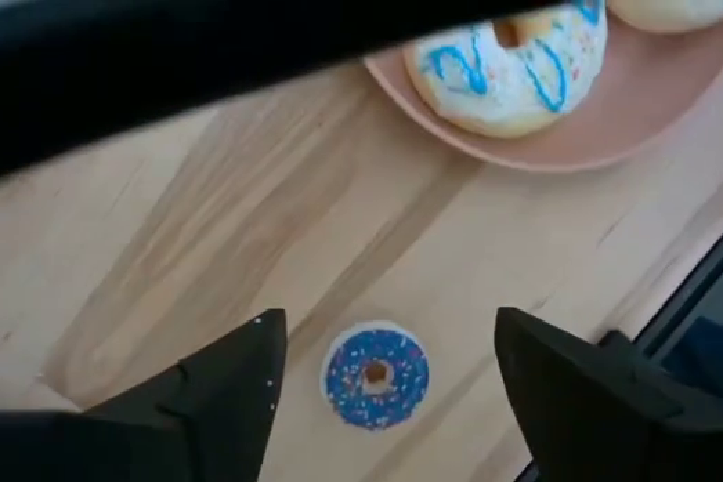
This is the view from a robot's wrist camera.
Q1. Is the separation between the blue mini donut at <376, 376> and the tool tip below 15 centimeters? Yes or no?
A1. Yes

